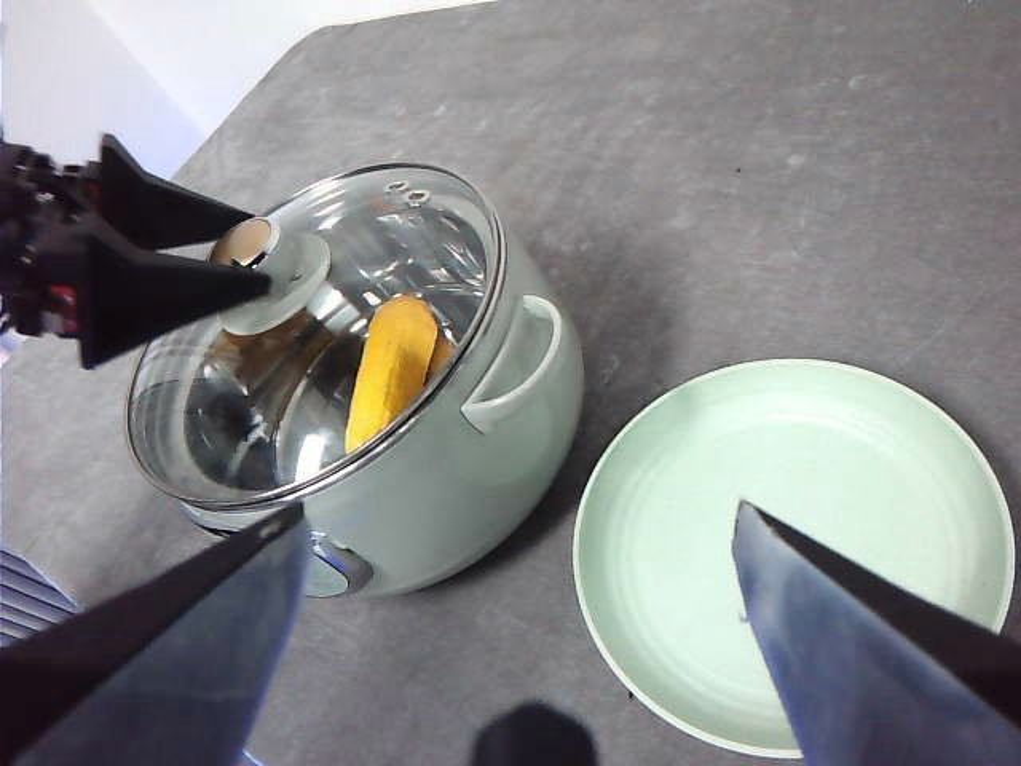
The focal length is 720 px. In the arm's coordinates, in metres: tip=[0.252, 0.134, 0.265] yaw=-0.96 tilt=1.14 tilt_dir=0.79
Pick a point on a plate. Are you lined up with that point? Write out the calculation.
Plate: pixel (806, 455)
Going straight down, the gripper lands: below the image
Error right in the image ≈ 0.073 m
Error up in the image ≈ 0.158 m
Image right, in the arm's axes = (cos(yaw), sin(yaw)) = (cos(-0.96), sin(-0.96)) = (0.574, -0.819)
Image up, in the arm's axes = (-sin(yaw), cos(yaw)) = (0.819, 0.574)
Move = error right · image right + error up · image up = 0.073 · (0.574, -0.819) + 0.158 · (0.819, 0.574) = (0.171, 0.031) m
Goal = tip + move = (0.252, 0.134) + (0.171, 0.031) = (0.423, 0.165) m
Distance to move = √(0.171² + 0.031²) = 0.174 m
Lined up (within 0.02 m)? 0.174 ≥ 0.02, so no
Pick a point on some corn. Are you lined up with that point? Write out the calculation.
Corn: pixel (391, 372)
Going straight down, the gripper lands: below the image
Error right in the image ≈ -0.150 m
Error up in the image ≈ 0.229 m
Image right, in the arm's axes = (cos(yaw), sin(yaw)) = (cos(-0.96), sin(-0.96)) = (0.574, -0.819)
Image up, in the arm's axes = (-sin(yaw), cos(yaw)) = (0.819, 0.574)
Move = error right · image right + error up · image up = -0.150 · (0.574, -0.819) + 0.229 · (0.819, 0.574) = (0.101, 0.254) m
Goal = tip + move = (0.252, 0.134) + (0.101, 0.254) = (0.353, 0.388) m
Distance to move = √(0.101² + 0.254²) = 0.273 m
Lined up (within 0.02 m)? 0.273 ≥ 0.02, so no
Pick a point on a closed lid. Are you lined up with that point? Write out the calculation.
Closed lid: pixel (321, 335)
Going straight down, the gripper lands: below the image
Error right in the image ≈ -0.225 m
Error up in the image ≈ 0.303 m
Image right, in the arm's axes = (cos(yaw), sin(yaw)) = (cos(-0.96), sin(-0.96)) = (0.574, -0.819)
Image up, in the arm's axes = (-sin(yaw), cos(yaw)) = (0.819, 0.574)
Move = error right · image right + error up · image up = -0.225 · (0.574, -0.819) + 0.303 · (0.819, 0.574) = (0.119, 0.358) m
Goal = tip + move = (0.252, 0.134) + (0.119, 0.358) = (0.371, 0.492) m
Distance to move = √(0.119² + 0.358²) = 0.377 m
Lined up (within 0.02 m)? 0.377 ≥ 0.02, so no
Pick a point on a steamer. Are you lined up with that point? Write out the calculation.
Steamer: pixel (433, 463)
Going straight down, the gripper lands: below the image
Error right in the image ≈ -0.101 m
Error up in the image ≈ 0.134 m
Image right, in the arm's axes = (cos(yaw), sin(yaw)) = (cos(-0.96), sin(-0.96)) = (0.574, -0.819)
Image up, in the arm's axes = (-sin(yaw), cos(yaw)) = (0.819, 0.574)
Move = error right · image right + error up · image up = -0.101 · (0.574, -0.819) + 0.134 · (0.819, 0.574) = (0.052, 0.160) m
Goal = tip + move = (0.252, 0.134) + (0.052, 0.160) = (0.304, 0.294) m
Distance to move = √(0.052² + 0.160²) = 0.168 m
Lined up (within 0.02 m)? 0.168 ≥ 0.02, so no
